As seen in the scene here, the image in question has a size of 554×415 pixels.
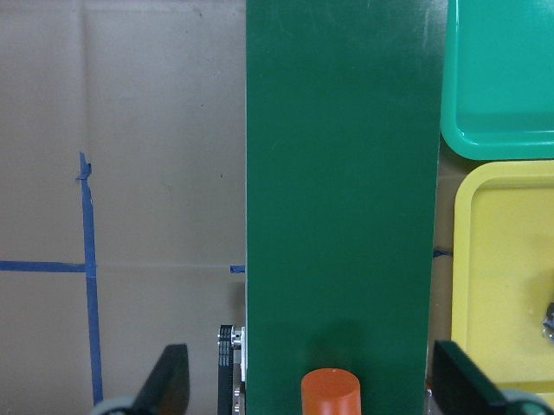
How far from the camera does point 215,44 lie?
365 mm

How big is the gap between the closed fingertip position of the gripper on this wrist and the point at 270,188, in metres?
0.167

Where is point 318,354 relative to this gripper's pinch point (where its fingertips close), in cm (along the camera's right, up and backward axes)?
(1.9, -6.3, -16.9)

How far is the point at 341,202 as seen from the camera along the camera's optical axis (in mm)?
311

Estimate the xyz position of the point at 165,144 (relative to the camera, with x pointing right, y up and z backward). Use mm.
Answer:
(-110, 57, -378)

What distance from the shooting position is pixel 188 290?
1.301ft

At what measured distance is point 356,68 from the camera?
298 mm

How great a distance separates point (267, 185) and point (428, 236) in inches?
5.22

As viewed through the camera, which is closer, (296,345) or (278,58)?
(278,58)

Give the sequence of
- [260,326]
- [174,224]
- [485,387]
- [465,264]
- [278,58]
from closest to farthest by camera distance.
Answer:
[485,387] → [278,58] → [260,326] → [465,264] → [174,224]

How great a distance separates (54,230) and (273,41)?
0.277 metres

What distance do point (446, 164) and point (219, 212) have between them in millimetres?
220

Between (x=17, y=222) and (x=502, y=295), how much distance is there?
0.480m

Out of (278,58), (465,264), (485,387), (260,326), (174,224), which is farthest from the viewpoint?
(174,224)

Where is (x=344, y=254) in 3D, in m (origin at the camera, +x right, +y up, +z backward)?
(0.050, -0.040, -0.317)

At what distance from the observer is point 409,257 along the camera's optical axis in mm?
317

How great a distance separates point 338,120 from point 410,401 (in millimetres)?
240

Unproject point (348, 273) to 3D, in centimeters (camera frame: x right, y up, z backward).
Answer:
(5.3, -5.5, -31.9)

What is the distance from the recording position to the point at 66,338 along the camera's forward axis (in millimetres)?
404

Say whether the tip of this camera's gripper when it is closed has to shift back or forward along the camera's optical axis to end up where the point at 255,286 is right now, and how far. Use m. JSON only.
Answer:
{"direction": "forward", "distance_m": 0.160}

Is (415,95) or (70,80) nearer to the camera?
(415,95)

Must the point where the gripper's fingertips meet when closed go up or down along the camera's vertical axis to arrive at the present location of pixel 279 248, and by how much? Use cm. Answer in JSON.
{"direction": "up", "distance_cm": 2.5}

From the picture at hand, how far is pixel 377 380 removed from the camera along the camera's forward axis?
33.1 centimetres

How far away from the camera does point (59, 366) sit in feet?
1.340

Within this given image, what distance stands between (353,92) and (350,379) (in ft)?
0.728

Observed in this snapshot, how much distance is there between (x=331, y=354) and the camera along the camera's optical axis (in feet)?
1.077
